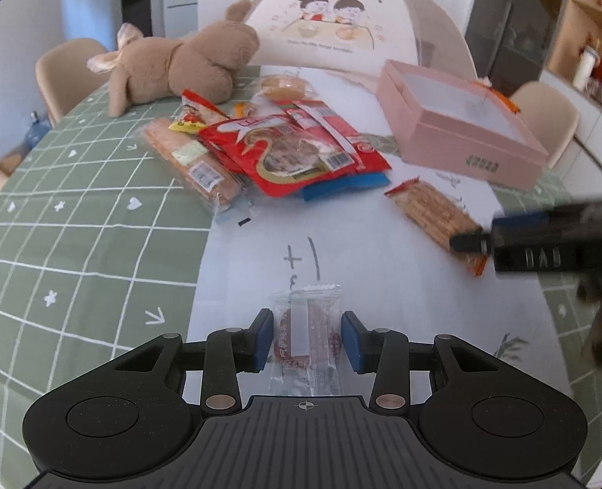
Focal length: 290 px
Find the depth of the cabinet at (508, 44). approx. 97.8 centimetres
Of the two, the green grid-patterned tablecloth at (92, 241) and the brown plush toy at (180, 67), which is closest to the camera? the green grid-patterned tablecloth
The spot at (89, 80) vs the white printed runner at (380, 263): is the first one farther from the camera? yes
